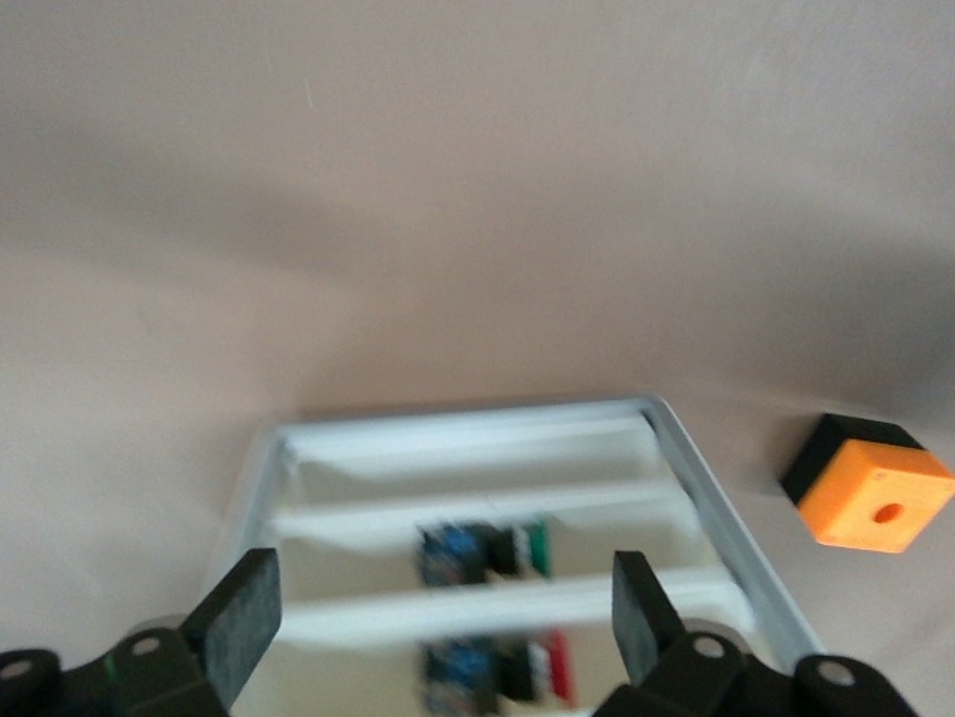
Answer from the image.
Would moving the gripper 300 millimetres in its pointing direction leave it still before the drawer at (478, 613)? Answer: no
